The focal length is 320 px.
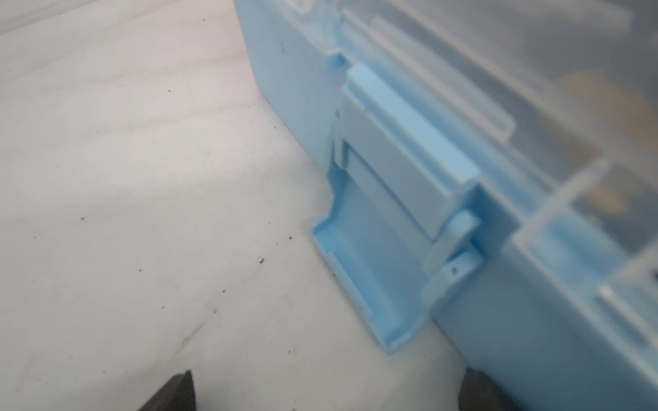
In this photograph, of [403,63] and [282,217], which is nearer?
[403,63]

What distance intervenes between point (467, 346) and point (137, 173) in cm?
14.6

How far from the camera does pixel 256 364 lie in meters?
0.105

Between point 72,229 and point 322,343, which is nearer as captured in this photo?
point 322,343

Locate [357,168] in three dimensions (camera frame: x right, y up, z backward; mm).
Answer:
(7, 9, -84)

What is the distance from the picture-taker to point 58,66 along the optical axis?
0.625 feet

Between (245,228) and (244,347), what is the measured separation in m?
0.043

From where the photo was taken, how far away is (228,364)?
10.5cm

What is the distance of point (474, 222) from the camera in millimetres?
60

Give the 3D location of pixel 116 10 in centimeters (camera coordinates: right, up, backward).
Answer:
(-14.5, 12.4, -22.2)

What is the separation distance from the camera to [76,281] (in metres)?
0.121

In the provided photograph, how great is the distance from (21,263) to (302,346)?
114 millimetres

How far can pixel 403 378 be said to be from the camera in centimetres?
10.1

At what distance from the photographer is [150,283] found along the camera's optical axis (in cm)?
12.0

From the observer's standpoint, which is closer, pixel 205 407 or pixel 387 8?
pixel 387 8

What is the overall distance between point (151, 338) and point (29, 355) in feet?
0.132

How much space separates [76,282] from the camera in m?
0.121

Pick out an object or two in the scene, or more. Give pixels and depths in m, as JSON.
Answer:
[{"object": "side latch", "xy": [401, 178], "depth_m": 0.067}]
